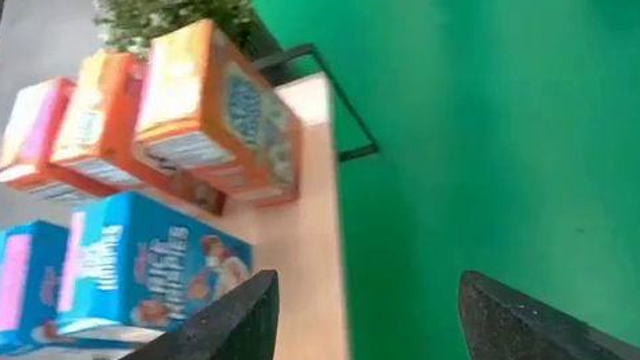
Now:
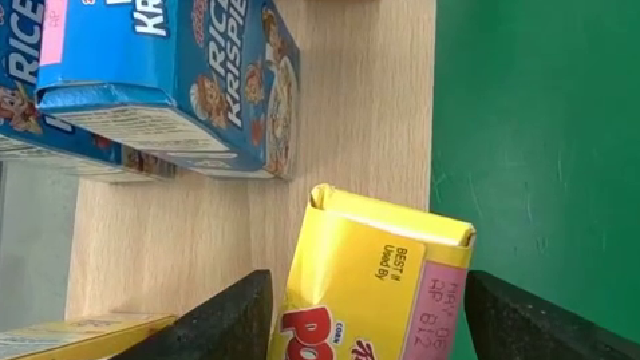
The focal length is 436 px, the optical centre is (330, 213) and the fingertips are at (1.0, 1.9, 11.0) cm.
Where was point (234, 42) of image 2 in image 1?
[176, 268]
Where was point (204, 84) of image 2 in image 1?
[144, 305]
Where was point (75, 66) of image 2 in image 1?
[73, 310]
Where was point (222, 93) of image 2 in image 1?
[163, 303]
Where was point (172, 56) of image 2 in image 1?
[118, 298]
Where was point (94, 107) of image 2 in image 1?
[84, 330]
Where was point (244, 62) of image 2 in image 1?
[187, 276]
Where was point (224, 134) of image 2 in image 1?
[164, 327]
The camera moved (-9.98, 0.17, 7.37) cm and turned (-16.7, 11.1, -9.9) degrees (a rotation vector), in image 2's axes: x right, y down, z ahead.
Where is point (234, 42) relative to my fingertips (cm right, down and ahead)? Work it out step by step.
Match in image 1: (176, 268)
Lens distortion: small
Without the rotation = (176, 268) rotated by (16.7, -11.1, 9.9) degrees = (73, 101)
Shift in x = 73 − 234 = -161 px
Pixels from centre = 73 − 330 = -257 px
Depth = (focal length × move right − pixels from centre × move ahead) / shift = (436 × (-9.98) − (-257) × 7.37) / (-161) = (-4351.28 − (-1894.09)) / (-161) = -2457.19 / (-161) = 15.3 cm
Right of the camera = (x − centre x) × depth / focal length = (234 − 330) × 15.3 / 436 = -3.4 cm
Down from the camera = (y − centre y) × depth / focal length = (42 − 213) × 15.3 / 436 = -6.0 cm
From the fingertips = (right, down, depth) − fingertips = (-3.4, -6.0, 15.3) − (1.0, 1.9, 11.0) = (-4.4, -7.9, 4.3) cm
Is that point where the fingertips would close? no
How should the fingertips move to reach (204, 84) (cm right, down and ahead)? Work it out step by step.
Match in image 1: (144, 305)
Lens distortion: small
Without the rotation = (144, 305) rotated by (16.7, -11.1, 9.9) degrees = (32, 135)
Shift in x = 32 − 204 = -172 px
Pixels from centre = 32 − 330 = -298 px
Depth = (focal length × move right − pixels from centre × move ahead) / shift = (436 × (-9.98) − (-298) × 7.37) / (-172) = (-4351.28 − (-2196.26)) / (-172) = -2155.02 / (-172) = 12.5 cm
Right of the camera = (x − centre x) × depth / focal length = (204 − 330) × 12.5 / 436 = -3.6 cm
Down from the camera = (y − centre y) × depth / focal length = (84 − 213) × 12.5 / 436 = -3.7 cm
From the fingertips = (right, down, depth) − fingertips = (-3.6, -3.7, 12.5) − (1.0, 1.9, 11.0) = (-4.6, -5.6, 1.5) cm
Is that point where the fingertips would close? no
